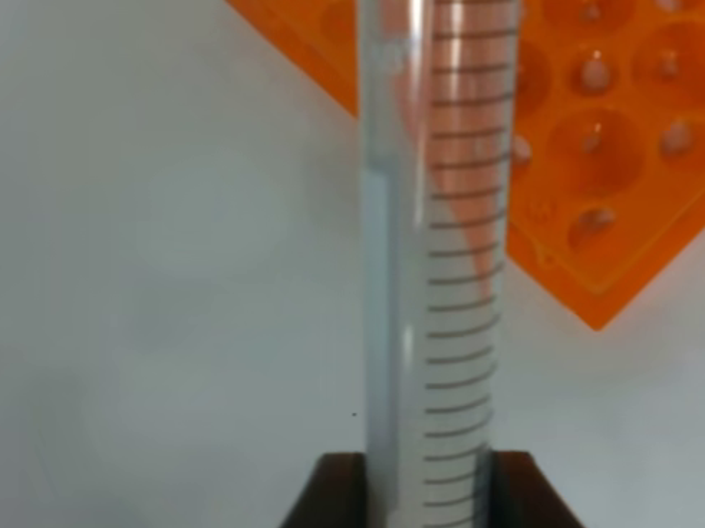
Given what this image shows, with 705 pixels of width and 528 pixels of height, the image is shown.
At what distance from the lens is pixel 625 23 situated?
283mm

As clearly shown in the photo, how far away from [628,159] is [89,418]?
0.207m

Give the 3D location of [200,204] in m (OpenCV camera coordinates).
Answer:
(-0.058, -0.023, 0.338)

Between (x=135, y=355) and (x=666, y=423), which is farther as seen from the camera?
(x=135, y=355)

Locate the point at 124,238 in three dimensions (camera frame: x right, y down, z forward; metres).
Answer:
(-0.087, -0.009, 0.340)

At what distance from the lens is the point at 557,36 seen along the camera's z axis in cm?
28.7

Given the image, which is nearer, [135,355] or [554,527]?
[554,527]

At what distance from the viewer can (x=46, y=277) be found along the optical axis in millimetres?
342

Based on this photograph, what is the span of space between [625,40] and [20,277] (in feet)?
0.775

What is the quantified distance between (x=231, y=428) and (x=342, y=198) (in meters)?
0.092

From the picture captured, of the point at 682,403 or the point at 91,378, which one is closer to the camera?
the point at 682,403

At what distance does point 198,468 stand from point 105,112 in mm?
148

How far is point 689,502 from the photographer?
268 millimetres

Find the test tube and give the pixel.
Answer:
(430, 279)

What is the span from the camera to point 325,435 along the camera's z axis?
0.987 feet

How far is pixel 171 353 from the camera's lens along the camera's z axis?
12.69 inches

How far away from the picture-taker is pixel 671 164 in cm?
26.9

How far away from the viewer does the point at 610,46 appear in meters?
0.283
